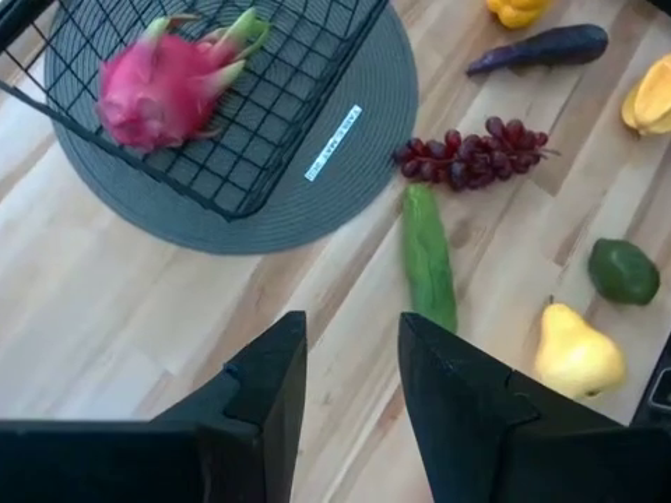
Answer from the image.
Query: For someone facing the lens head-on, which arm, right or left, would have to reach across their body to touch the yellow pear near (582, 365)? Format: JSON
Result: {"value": "right"}
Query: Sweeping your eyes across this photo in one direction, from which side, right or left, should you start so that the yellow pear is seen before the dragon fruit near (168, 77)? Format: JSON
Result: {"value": "right"}
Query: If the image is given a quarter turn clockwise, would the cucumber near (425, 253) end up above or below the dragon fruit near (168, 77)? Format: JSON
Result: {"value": "below"}
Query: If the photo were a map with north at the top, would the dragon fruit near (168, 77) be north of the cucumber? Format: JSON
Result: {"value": "yes"}
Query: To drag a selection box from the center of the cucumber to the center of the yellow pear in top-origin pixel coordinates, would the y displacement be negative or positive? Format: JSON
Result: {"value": "positive"}
